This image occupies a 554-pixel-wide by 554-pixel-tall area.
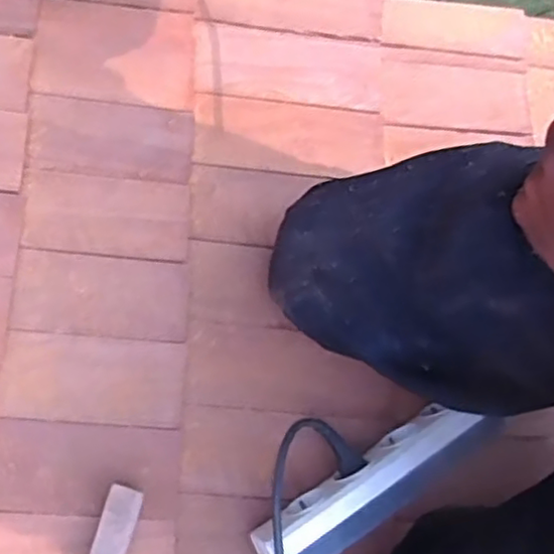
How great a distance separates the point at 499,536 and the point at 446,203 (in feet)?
0.824

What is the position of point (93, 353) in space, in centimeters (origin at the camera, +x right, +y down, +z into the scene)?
(-16.8, 6.9, 57.4)

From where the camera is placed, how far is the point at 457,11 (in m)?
0.748

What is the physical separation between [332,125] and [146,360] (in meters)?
0.309

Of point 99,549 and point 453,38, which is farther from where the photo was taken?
point 453,38

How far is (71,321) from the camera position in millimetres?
575

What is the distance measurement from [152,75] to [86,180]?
0.131 meters

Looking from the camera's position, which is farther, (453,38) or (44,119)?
(453,38)

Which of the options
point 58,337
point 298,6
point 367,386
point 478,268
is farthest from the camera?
point 298,6

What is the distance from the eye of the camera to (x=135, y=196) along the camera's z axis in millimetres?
612

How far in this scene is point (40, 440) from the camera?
0.546 meters

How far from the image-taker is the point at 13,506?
0.527 m

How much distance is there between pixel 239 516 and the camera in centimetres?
57.9

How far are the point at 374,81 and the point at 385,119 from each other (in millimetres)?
42

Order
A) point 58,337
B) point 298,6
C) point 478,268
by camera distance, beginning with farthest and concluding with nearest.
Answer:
1. point 298,6
2. point 58,337
3. point 478,268

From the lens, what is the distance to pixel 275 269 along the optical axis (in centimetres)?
55.4

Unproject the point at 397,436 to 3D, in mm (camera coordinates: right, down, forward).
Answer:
(105, 142, 599)

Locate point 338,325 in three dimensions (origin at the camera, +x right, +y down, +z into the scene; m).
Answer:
(0.049, 0.040, 0.542)

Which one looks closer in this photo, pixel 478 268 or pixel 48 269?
pixel 478 268

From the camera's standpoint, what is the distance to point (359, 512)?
54.2cm

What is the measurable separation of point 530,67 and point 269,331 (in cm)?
41.6

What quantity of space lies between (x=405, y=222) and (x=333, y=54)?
0.284 metres

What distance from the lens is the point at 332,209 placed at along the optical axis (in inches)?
21.30
